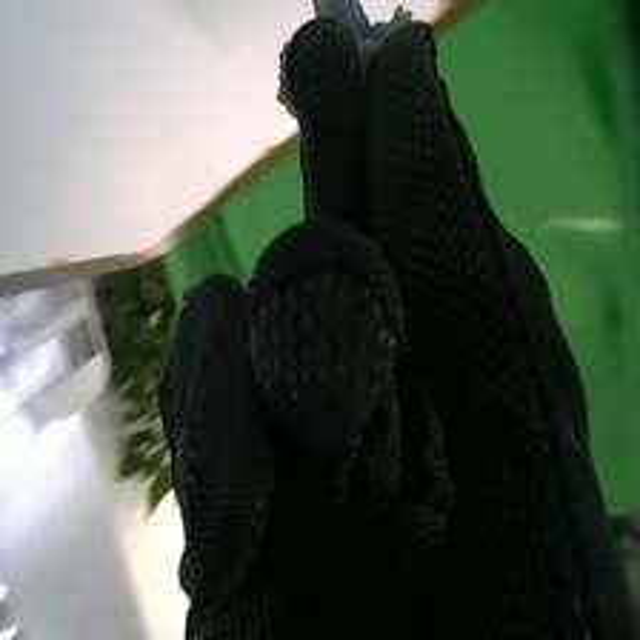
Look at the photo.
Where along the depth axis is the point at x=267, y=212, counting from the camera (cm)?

It's 122.6 cm away.

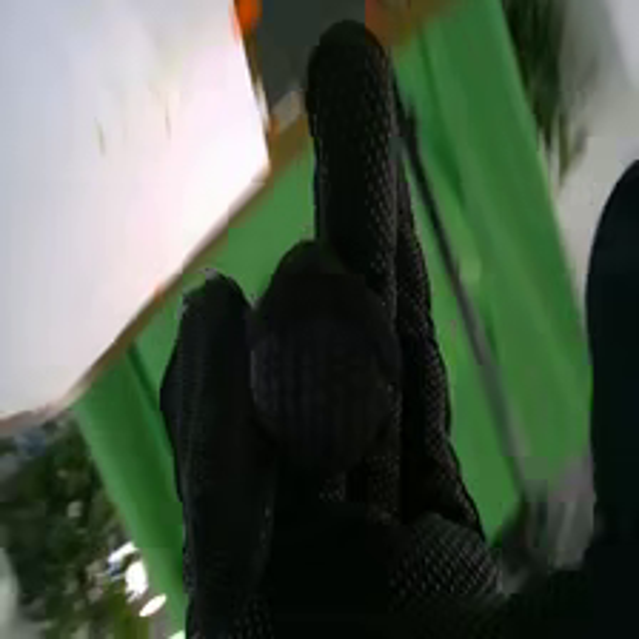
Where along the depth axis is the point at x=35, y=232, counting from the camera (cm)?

It's 19.4 cm away.

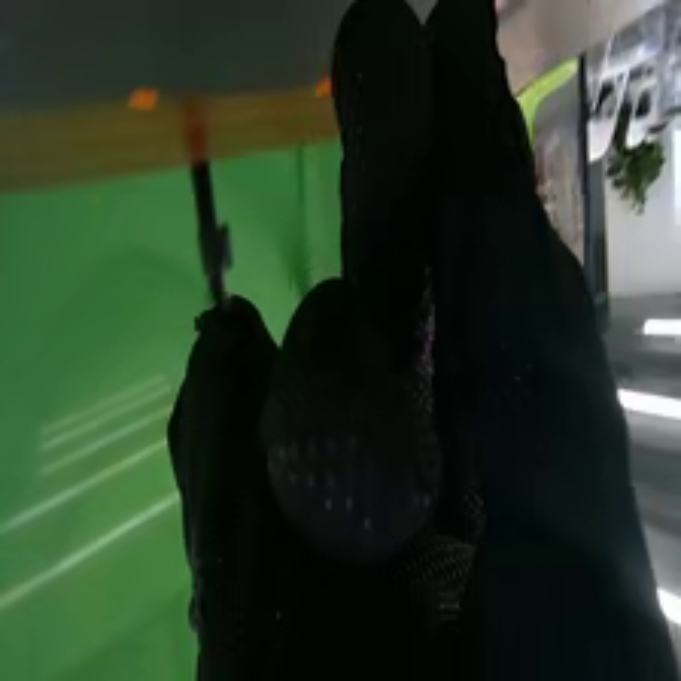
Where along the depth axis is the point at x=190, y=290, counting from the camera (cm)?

It's 113.3 cm away.

